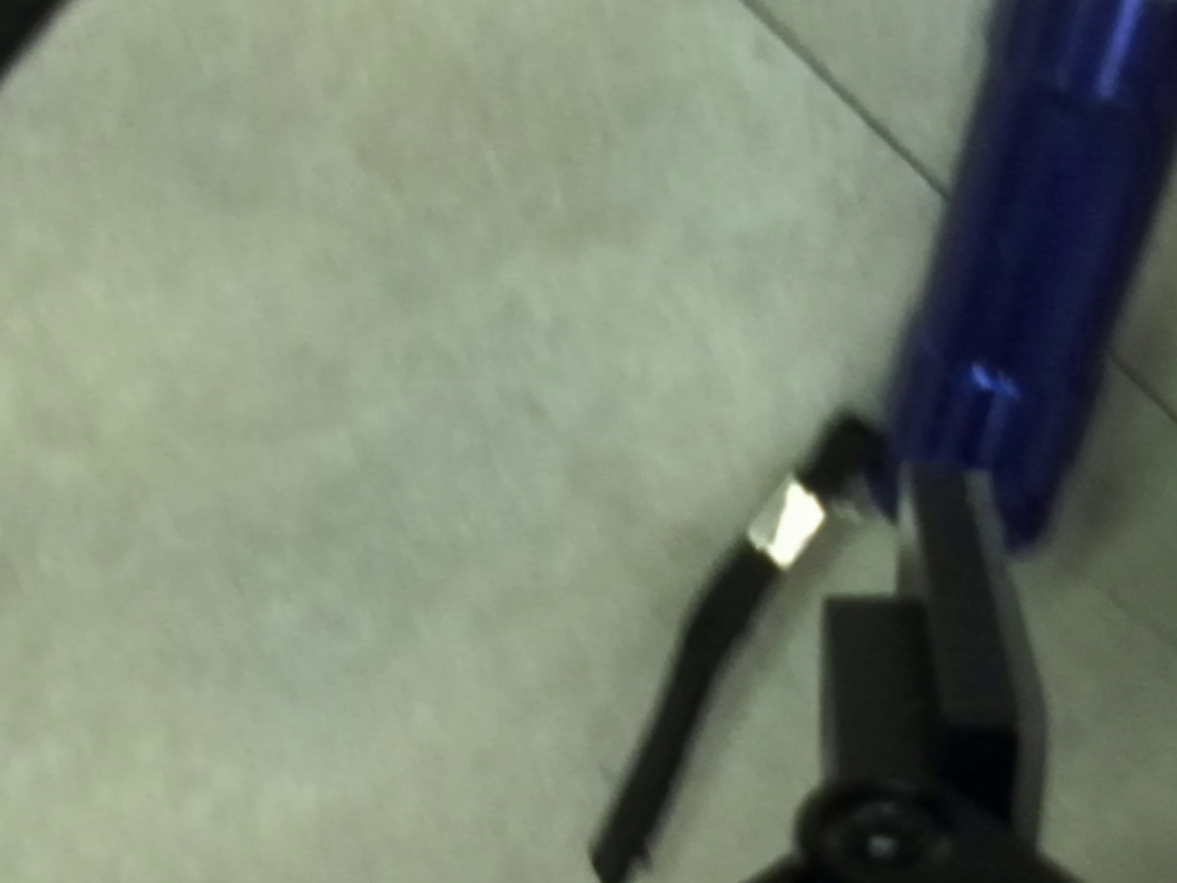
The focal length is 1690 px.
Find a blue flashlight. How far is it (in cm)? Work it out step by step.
Position in the image: (1079, 161)
Edges: (970, 112), (1167, 181)
Span in the image = √((1167 − 970)² + (181 − 112)²) = 209 px
Actual span ≈ 2.3 cm
Depth = focal length × actual span ÷ span in the image = 1690 × 2.3 ÷ 209 = 18.6 cm
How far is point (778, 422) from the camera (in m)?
0.215
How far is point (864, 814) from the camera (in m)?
0.108
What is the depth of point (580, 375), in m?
0.203
